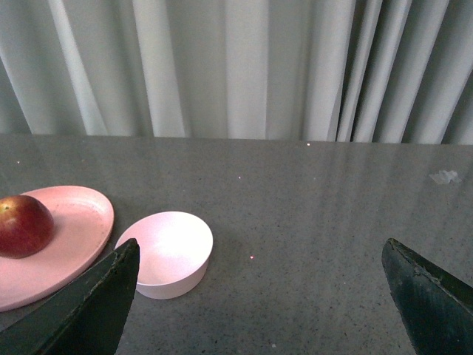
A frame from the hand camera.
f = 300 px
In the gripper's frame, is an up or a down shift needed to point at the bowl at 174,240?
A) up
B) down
B
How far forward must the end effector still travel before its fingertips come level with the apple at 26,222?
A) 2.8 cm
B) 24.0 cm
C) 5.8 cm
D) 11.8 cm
B
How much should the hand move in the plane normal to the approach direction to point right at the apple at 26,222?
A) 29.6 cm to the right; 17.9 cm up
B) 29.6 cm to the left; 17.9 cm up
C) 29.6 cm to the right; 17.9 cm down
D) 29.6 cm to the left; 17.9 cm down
D
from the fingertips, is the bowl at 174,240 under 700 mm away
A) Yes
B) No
A
